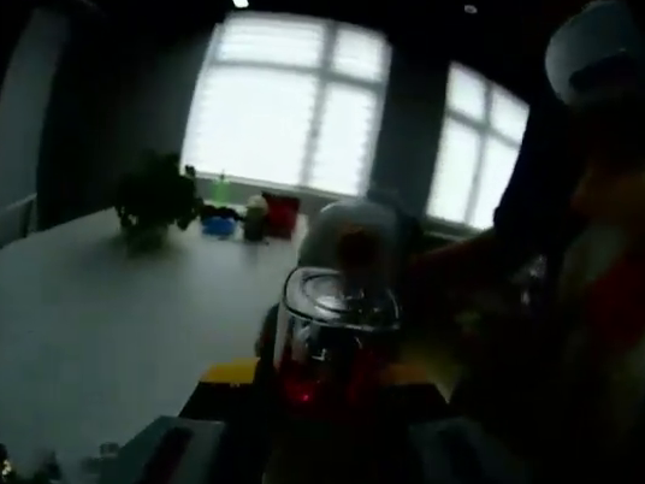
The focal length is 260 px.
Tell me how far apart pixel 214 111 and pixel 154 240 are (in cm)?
177.5

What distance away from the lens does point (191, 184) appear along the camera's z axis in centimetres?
85.9

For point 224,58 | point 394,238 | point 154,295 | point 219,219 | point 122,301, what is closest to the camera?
point 394,238

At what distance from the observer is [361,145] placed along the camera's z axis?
2251 millimetres

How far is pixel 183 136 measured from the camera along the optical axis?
6.668ft

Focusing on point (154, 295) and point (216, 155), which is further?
point (216, 155)

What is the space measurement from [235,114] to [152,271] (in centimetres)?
195.3

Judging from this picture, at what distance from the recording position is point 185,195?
0.802 m

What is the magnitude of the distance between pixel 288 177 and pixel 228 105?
92.6 cm

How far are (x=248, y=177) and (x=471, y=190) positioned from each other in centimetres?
231.4

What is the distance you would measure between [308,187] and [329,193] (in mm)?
197

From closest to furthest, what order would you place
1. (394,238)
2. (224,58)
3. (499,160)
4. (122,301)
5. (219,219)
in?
(394,238)
(122,301)
(219,219)
(224,58)
(499,160)

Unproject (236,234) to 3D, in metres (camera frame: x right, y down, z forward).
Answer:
(-0.395, -0.037, 1.131)

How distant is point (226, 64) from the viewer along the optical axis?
190.3 centimetres

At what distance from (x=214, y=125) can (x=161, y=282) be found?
2005mm

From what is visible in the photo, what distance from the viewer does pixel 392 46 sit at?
76.04 inches

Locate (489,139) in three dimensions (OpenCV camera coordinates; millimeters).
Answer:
(1869, -1153, 2249)

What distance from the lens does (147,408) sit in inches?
9.46

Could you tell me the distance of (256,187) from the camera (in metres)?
2.233

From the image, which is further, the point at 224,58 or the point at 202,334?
the point at 224,58

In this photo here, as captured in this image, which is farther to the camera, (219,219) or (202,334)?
(219,219)

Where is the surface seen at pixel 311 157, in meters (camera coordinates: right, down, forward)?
(-0.102, -0.777, 2.256)

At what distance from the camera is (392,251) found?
165 mm
